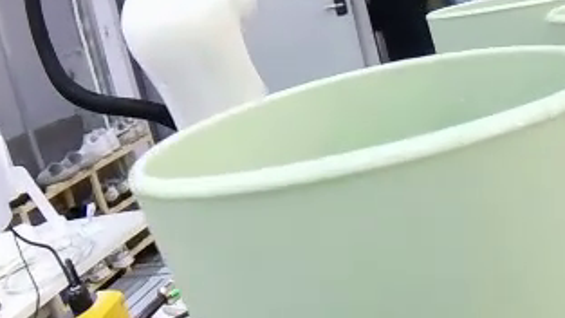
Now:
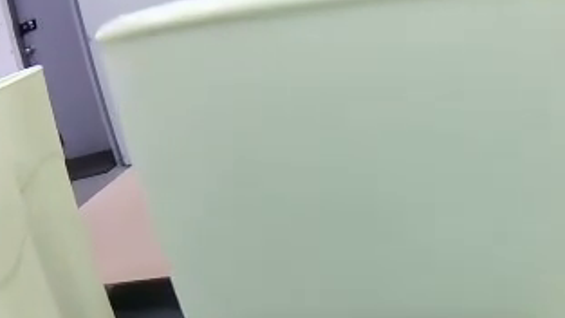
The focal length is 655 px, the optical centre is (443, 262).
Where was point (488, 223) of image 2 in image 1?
out of view
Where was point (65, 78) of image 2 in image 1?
hidden
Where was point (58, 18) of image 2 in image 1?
hidden
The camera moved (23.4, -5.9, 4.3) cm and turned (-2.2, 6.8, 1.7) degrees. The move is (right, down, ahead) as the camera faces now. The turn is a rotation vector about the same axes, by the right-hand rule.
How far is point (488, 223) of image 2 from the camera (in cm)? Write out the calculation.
Same point in image 1: out of view, so can't triangulate
Estimated depth ≈ 6.3 cm
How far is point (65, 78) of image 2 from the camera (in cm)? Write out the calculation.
Same point in image 1: hidden, so can't triangulate
Estimated depth ≈ 411.2 cm
